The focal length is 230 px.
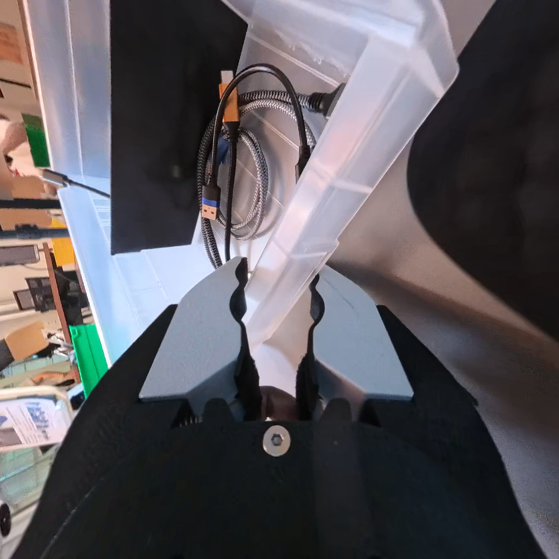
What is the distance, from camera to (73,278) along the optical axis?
6.687 feet

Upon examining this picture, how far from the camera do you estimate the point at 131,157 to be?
0.518 feet

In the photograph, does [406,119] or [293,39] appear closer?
[406,119]

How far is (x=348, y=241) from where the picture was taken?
0.422 ft

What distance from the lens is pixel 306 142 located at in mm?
120

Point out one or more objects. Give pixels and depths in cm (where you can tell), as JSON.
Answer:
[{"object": "coiled grey braided cable", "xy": [260, 181]}, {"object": "clear plastic bin", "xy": [348, 169]}, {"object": "black panel", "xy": [157, 136], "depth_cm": 15.8}, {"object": "blue-banded USB plug", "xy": [210, 208], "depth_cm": 18.6}, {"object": "orange plug", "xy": [230, 100], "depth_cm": 14.4}]

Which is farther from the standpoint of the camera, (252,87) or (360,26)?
(252,87)

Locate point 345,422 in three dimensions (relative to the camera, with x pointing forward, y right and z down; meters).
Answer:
(0.052, 0.015, 0.032)

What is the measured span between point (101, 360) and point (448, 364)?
665 millimetres

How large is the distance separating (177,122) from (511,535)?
22.1 centimetres

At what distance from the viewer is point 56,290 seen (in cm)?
175.1

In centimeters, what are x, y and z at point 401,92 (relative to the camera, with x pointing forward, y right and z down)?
(6.3, 3.3, -5.0)

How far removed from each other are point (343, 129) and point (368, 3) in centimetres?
2.7

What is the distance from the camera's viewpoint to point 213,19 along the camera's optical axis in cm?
13.3

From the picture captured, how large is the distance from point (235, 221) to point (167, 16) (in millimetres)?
115

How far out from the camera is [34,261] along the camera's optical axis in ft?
7.445

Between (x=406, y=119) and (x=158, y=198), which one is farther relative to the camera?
(x=158, y=198)

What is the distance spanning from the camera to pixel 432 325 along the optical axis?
0.105m
